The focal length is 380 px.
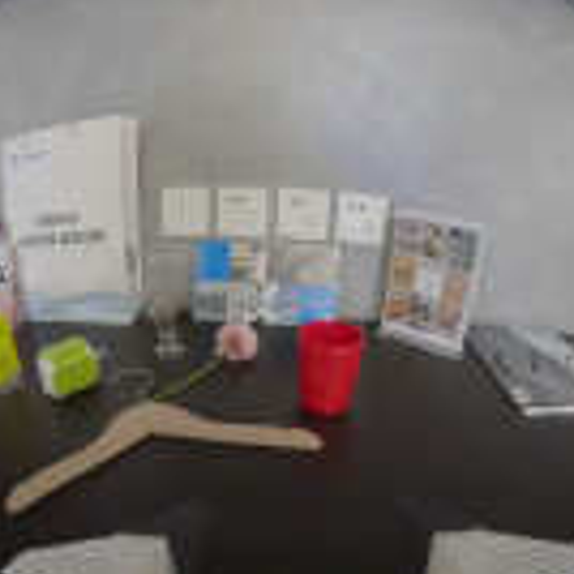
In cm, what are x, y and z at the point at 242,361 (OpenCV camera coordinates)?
(-6.3, 10.3, 50.9)

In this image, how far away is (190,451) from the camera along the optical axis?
0.330m

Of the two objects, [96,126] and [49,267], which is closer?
[96,126]

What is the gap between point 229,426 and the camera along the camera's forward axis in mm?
362

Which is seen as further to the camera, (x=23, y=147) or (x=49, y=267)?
(x=49, y=267)

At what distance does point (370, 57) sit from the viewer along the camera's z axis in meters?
0.548

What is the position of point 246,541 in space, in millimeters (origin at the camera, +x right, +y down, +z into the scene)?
(-32, 191, 234)

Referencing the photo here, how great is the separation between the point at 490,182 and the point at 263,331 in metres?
0.494

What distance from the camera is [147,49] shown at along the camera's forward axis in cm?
54.7

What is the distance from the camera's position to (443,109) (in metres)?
0.568

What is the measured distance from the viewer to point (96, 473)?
28.3 centimetres

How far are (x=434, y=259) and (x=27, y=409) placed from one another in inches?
24.19

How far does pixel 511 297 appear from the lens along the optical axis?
65.7 centimetres

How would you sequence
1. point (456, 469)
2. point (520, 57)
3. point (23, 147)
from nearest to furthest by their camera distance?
1. point (456, 469)
2. point (23, 147)
3. point (520, 57)

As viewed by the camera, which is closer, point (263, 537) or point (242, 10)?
point (263, 537)

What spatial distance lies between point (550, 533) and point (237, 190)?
639 millimetres

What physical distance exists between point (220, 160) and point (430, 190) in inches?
14.31

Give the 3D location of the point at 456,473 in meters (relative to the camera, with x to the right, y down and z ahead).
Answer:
(0.167, 0.178, 0.306)

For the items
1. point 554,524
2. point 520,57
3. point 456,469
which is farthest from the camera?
point 520,57

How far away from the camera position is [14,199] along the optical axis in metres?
0.518

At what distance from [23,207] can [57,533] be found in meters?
0.541

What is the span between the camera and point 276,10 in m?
0.527

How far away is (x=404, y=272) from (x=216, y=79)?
0.460 metres
